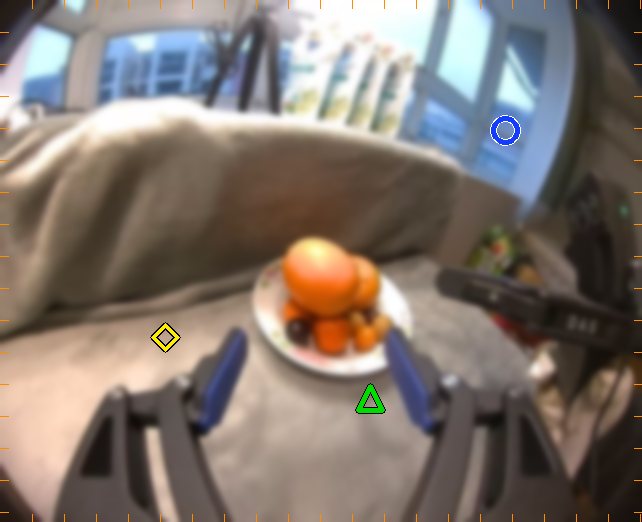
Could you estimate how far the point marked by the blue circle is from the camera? It's 121.4 cm away.
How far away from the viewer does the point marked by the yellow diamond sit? About 21.0 cm from the camera.
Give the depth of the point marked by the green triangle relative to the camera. 21.0 cm or so.
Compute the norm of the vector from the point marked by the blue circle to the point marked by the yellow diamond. 215.2 cm
